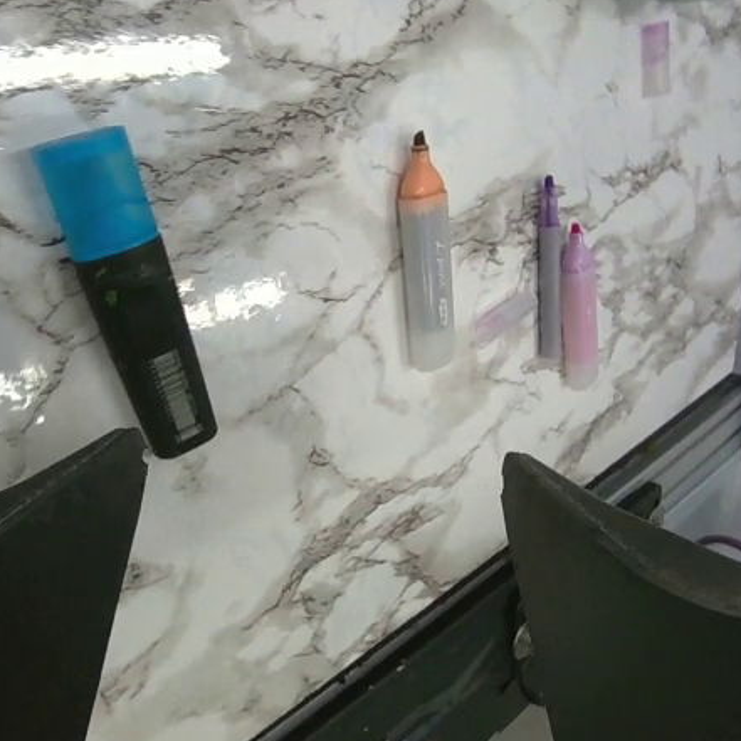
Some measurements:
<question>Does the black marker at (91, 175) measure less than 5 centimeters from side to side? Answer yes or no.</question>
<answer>Yes.</answer>
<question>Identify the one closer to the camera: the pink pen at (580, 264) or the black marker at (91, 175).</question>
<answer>The black marker.</answer>
